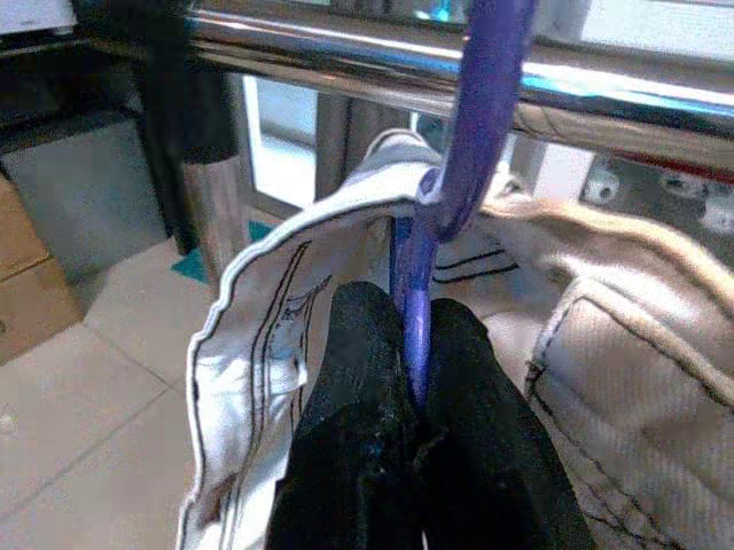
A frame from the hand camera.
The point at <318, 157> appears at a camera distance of 110.5 centimeters.
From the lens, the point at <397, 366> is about 7.0 centimeters away.
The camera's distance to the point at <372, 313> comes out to 8.1 centimeters.
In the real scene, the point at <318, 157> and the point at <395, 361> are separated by 107.8 centimeters, point to point.
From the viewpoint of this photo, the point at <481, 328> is 8.1 centimeters away.
